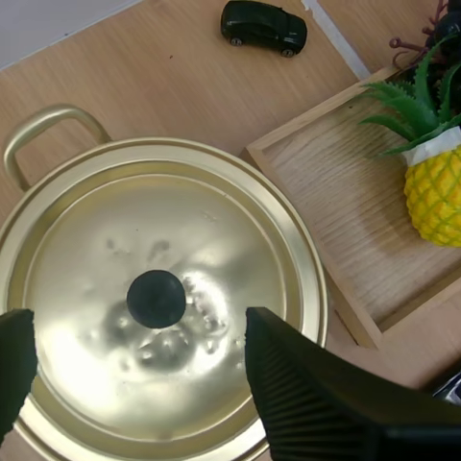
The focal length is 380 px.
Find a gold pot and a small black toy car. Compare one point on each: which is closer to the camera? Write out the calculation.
Gold pot: at (125, 389), depth ≈ 17.9 cm
Small black toy car: at (254, 23), depth ≈ 27.6 cm
Depths: 17.9 < 27.6
Closer: gold pot
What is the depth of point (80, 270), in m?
0.189
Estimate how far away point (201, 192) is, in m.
0.203
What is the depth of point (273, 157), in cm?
27.3
